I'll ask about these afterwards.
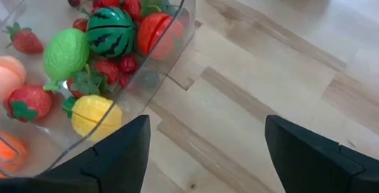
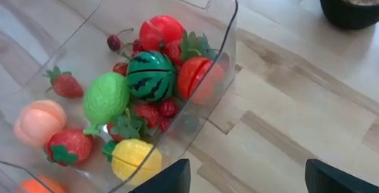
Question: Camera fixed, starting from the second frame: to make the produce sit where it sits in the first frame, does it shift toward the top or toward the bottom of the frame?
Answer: Toward the top

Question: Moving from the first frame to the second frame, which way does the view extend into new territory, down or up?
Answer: Up

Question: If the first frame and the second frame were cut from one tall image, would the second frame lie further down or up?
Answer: Up

